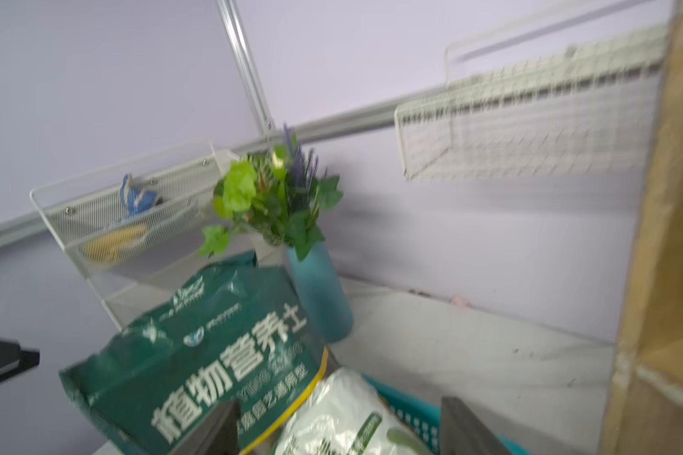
Exercise: find the lateral displacement from the fingertips to the dark green bag at (230, 341). Use mm. Answer in a sentence. Answer: It comes to 109 mm left.
Approach-axis distance from fingertips to the dark green bag at (230, 341), please. Use mm. Answer in a sentence. Answer: It's 161 mm.
How far does the TCP still need to travel forward to reach the level of the teal basket at (415, 412)? Use mm. Tell me briefly. Answer: 160 mm more.
